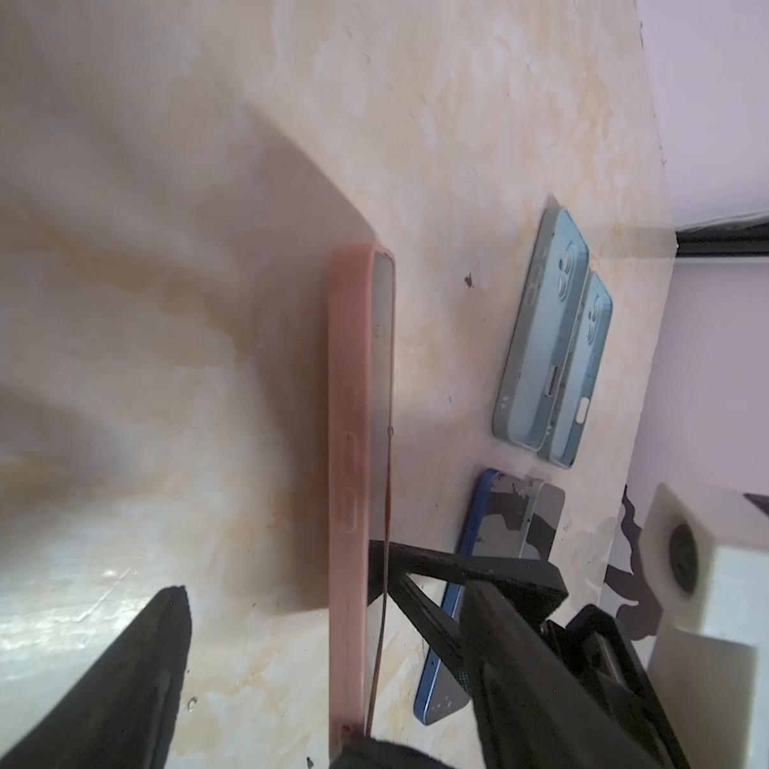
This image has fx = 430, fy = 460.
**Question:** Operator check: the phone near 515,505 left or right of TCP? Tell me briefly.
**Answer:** Confirmed: right.

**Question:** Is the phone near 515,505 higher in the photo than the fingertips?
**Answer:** Yes.

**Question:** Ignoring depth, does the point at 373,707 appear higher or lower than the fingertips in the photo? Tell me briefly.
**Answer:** The point at 373,707 is lower in the photo.

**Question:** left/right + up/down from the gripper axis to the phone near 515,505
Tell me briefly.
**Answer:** Shift 0.136 meters right and 0.129 meters down.

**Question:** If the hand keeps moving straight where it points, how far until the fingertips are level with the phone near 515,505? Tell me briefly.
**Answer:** About 0.167 meters, forward only.

